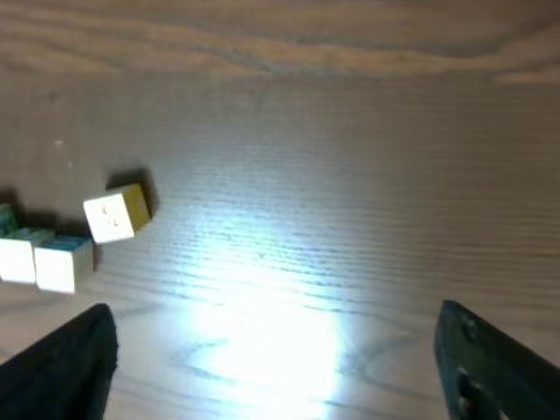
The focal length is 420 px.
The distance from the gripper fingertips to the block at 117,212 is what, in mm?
217mm
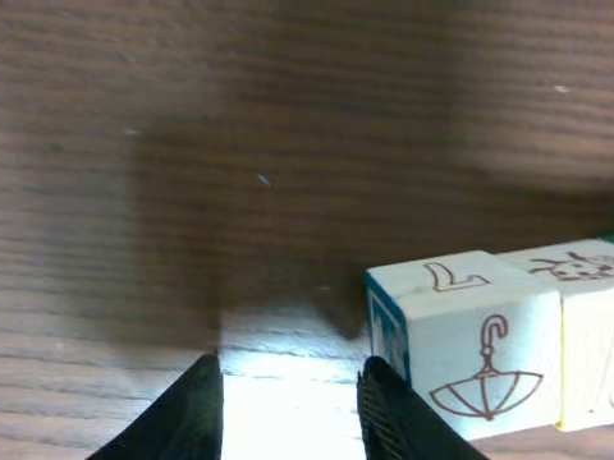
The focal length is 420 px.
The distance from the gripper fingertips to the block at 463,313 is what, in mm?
42mm
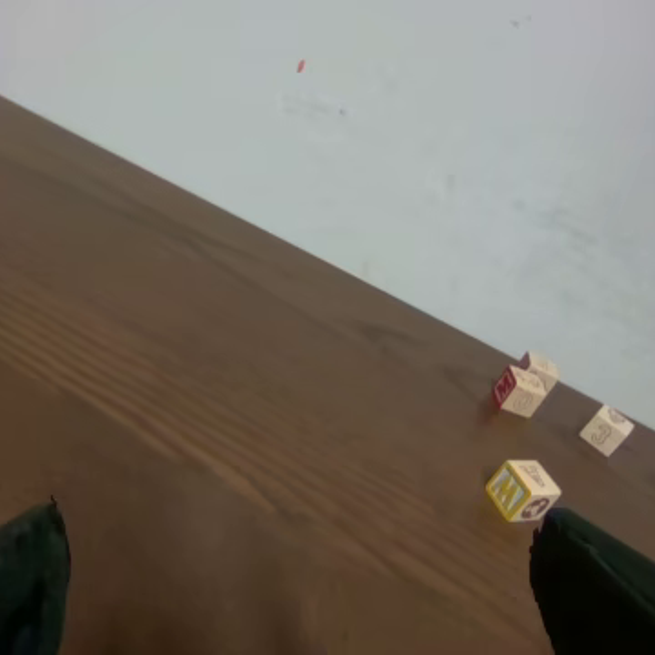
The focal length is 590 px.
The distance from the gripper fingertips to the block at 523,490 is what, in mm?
339mm
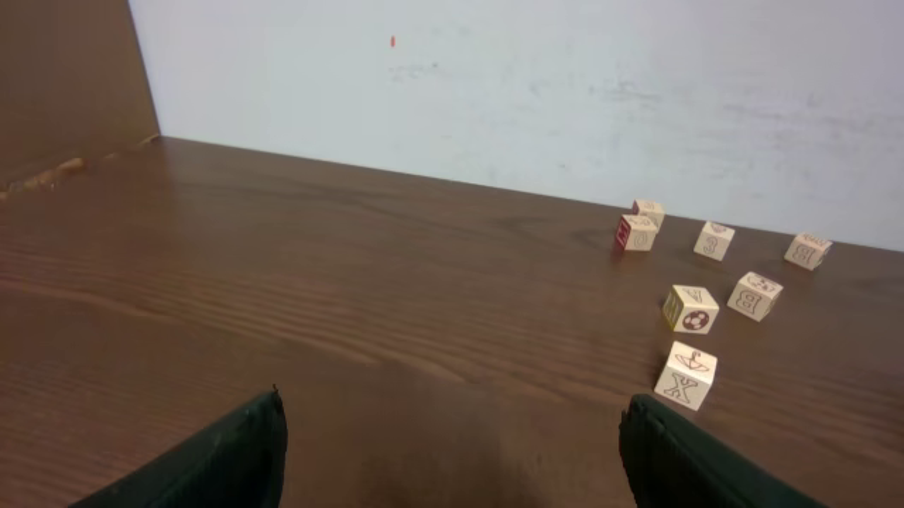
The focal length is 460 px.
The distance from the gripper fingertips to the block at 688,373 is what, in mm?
267mm
